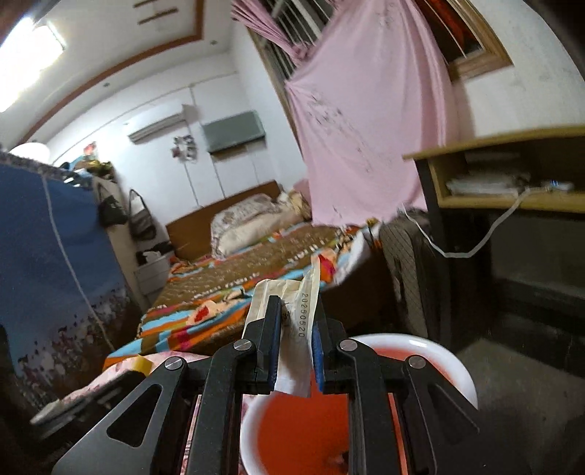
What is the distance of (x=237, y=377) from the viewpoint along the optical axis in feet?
0.214

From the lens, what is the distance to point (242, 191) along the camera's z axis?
2542 mm

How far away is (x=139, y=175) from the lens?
2.205 meters

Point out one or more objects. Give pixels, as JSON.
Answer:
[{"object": "wooden shelf", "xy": [512, 175]}, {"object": "basin", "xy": [464, 379]}]

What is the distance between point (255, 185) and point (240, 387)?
2708 millimetres

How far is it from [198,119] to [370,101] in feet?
7.454

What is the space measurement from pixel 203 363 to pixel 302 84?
5.910 ft

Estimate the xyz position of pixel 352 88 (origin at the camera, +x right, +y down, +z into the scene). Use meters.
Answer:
(0.336, -0.838, 0.972)

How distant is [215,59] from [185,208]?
2.226 m

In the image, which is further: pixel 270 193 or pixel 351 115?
pixel 270 193

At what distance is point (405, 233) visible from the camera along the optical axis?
25.29 inches

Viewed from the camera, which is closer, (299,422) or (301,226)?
(299,422)

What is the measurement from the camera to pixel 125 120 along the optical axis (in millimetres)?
2016

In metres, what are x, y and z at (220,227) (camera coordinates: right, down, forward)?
(-0.694, -0.163, 2.170)

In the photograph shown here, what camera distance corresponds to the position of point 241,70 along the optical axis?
2257 mm

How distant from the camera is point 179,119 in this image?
2.220 m

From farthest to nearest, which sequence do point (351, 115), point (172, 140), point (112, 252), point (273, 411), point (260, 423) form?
point (172, 140) > point (112, 252) > point (351, 115) > point (273, 411) > point (260, 423)

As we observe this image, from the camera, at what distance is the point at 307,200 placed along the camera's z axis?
2185mm
